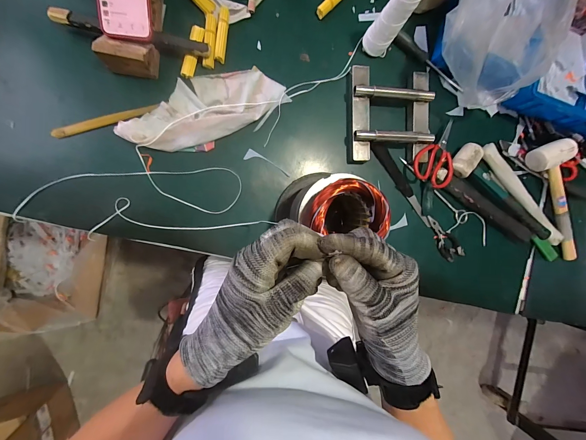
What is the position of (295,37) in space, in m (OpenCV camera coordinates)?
(0.006, -0.382, 0.560)

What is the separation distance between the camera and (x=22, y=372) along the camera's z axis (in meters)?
1.104

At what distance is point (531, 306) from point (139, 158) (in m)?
1.195

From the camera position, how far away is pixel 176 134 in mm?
503

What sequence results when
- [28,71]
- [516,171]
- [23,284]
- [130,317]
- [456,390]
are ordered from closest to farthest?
[28,71] < [516,171] < [23,284] < [130,317] < [456,390]

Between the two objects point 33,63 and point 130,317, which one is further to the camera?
point 130,317

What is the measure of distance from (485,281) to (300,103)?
0.591m

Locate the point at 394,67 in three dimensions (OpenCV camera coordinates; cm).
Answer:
(22.4, -33.8, 59.3)

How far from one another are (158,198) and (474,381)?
1.795 m

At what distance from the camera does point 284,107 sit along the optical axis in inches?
22.05

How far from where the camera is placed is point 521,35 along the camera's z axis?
548mm

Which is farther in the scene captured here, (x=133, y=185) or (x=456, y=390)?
(x=456, y=390)

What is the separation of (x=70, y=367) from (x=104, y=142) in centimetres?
126.4

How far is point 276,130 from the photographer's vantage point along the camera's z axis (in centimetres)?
56.1

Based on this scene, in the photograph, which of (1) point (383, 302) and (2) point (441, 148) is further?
(2) point (441, 148)

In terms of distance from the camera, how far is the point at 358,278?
0.681ft

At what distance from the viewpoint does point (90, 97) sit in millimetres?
526

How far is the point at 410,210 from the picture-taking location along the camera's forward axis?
1.990ft

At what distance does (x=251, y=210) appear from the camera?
1.827 ft

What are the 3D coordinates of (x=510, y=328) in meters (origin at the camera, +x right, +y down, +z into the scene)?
(1.171, 0.582, 1.442)

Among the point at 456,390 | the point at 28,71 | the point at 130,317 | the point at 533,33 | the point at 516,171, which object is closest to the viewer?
the point at 28,71

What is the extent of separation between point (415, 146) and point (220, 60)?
440 millimetres

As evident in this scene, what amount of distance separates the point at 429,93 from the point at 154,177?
0.590 meters
